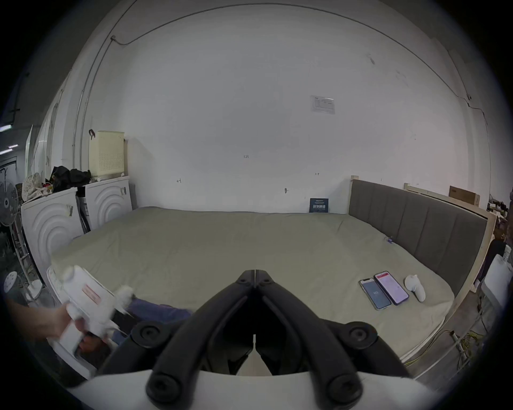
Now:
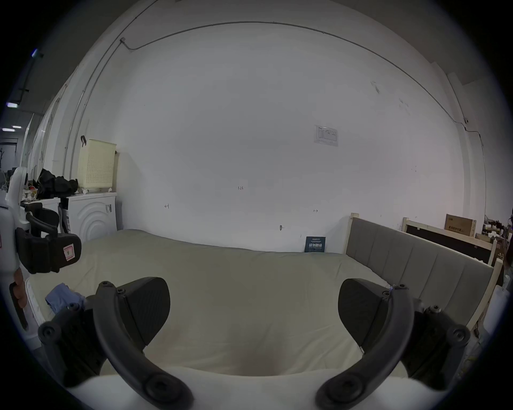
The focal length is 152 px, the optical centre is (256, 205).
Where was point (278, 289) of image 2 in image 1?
[284, 239]
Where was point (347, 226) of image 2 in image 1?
[348, 188]
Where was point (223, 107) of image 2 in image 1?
[223, 85]
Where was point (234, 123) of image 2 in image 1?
[235, 99]
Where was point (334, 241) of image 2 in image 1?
[337, 202]
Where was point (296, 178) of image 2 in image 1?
[297, 144]
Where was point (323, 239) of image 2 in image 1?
[326, 200]
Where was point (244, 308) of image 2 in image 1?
[254, 253]
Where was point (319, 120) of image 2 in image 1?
[314, 91]
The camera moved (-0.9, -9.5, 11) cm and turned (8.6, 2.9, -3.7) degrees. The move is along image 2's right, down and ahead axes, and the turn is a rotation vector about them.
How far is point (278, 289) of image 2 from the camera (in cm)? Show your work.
Match in image 1: (284, 239)
Lens distortion: too large to triangulate
Depth: about 63.9 cm
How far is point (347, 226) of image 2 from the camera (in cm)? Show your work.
Match in image 1: (348, 188)
Lens distortion: too large to triangulate
Depth: about 116.9 cm
